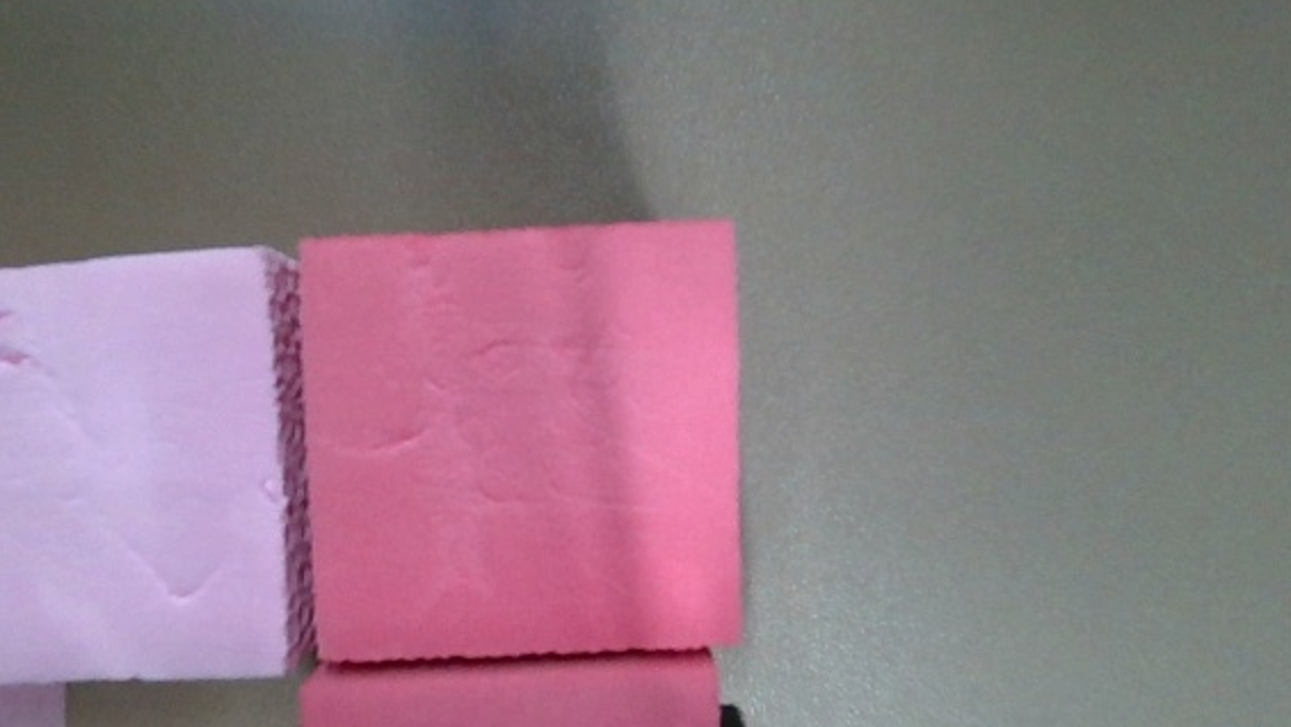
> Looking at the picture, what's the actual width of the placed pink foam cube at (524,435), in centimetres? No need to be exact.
Approx. 6 centimetres.
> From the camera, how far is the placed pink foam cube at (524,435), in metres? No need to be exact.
Approx. 0.12 metres.
